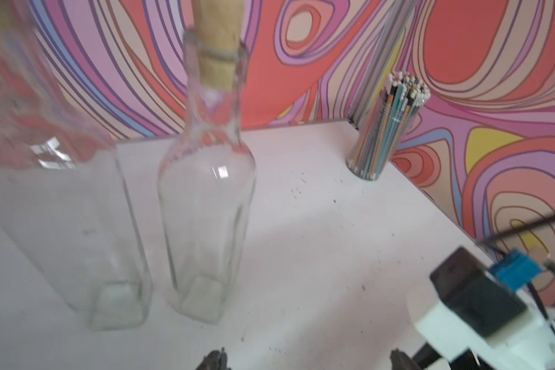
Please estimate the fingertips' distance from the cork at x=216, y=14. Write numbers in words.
Fourteen centimetres.

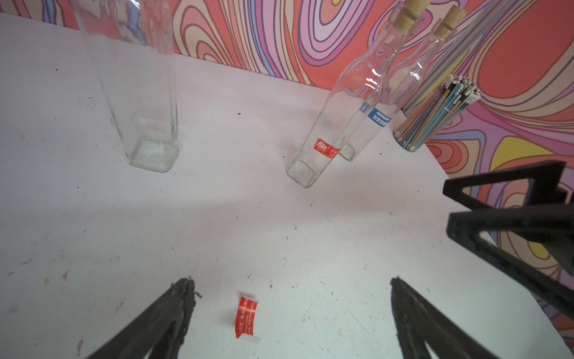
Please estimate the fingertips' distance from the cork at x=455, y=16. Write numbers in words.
Thirty-eight centimetres.

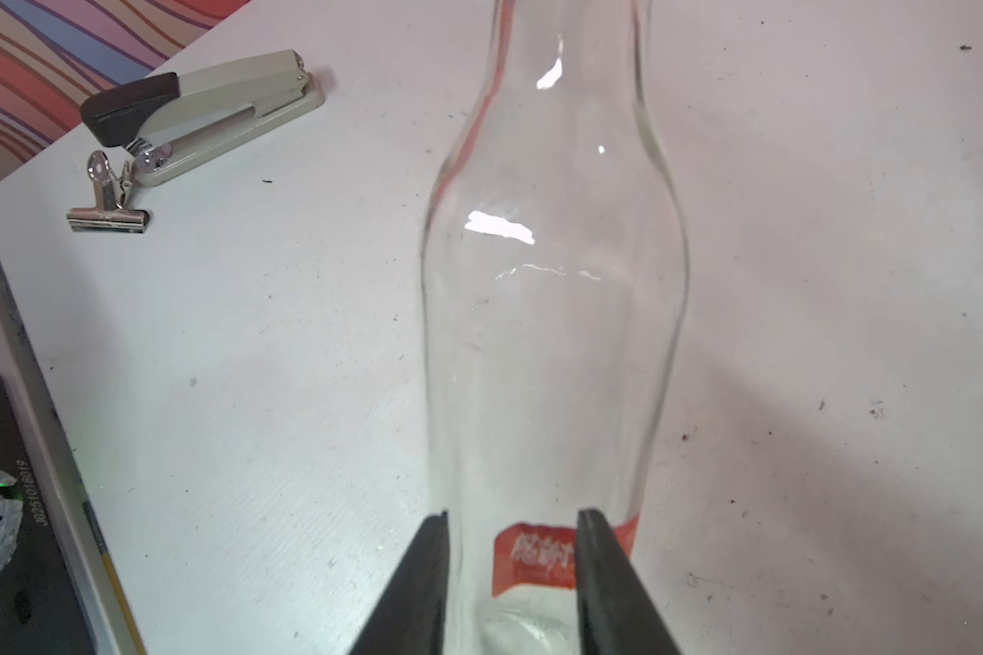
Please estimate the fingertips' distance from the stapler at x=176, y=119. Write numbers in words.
Thirty-seven centimetres.

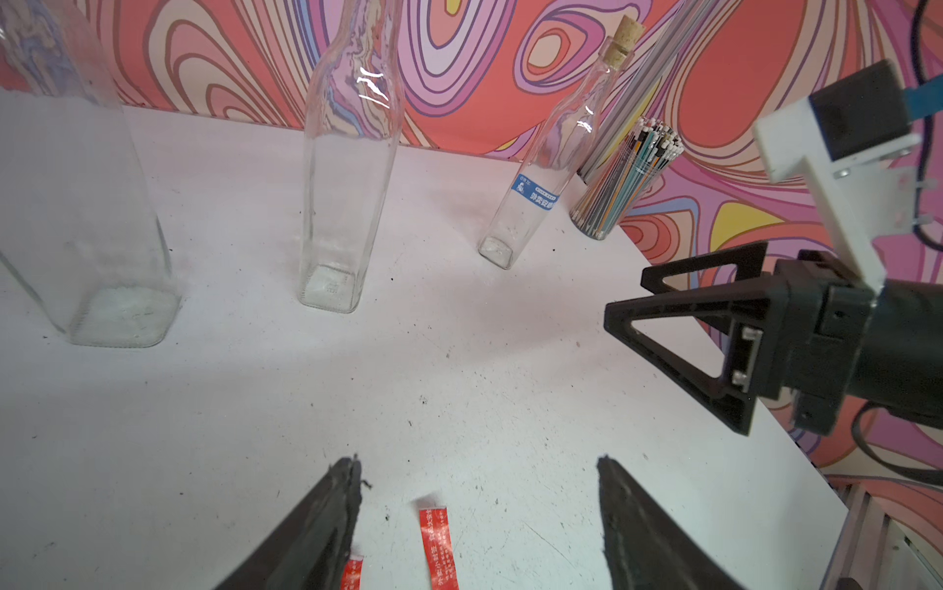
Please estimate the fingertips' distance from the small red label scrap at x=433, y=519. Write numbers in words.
Nineteen centimetres.

